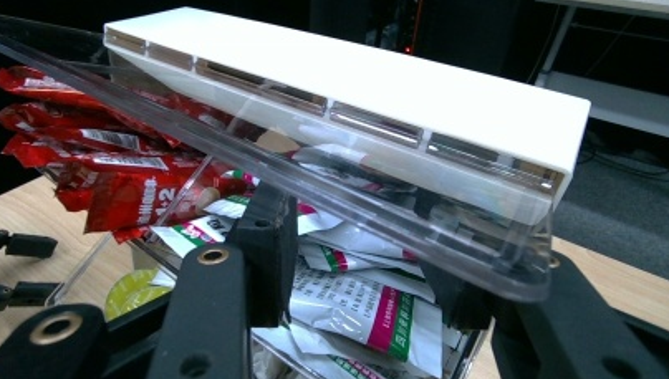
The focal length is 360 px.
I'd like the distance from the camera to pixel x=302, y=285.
Approx. 13 centimetres.
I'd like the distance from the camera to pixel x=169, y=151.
Approx. 19 centimetres.
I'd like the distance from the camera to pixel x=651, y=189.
Approx. 154 centimetres.
